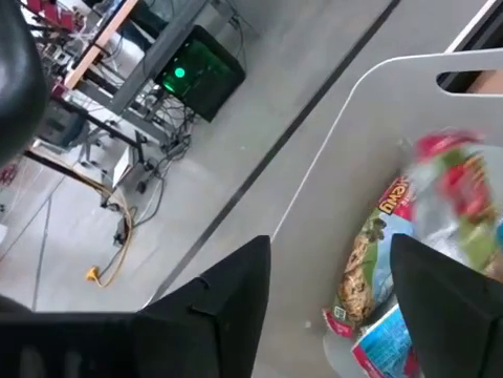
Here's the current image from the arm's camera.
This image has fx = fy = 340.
Is there more horizontal room between the white tub at pixel <377, 100> and the left edge of the photo than between it and the right edge?
yes

Which image direction, right or left, takes a centred tool away from the red-and-green granola bar at pixel <455, 194>?
left

